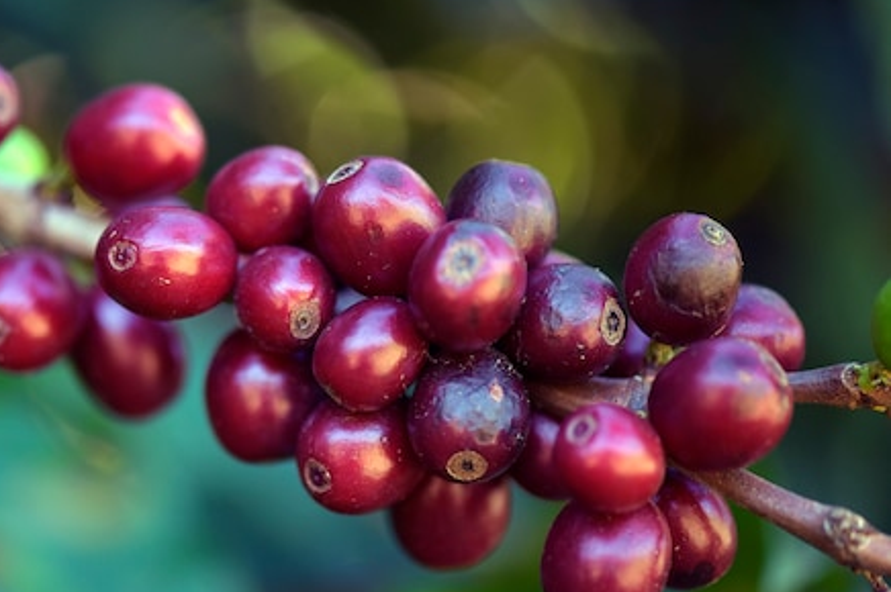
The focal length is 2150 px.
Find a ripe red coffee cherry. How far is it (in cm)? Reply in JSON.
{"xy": [133, 143], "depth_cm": 22.6}
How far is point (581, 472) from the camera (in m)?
0.18
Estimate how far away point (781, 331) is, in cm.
19.8
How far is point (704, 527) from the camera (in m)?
0.19
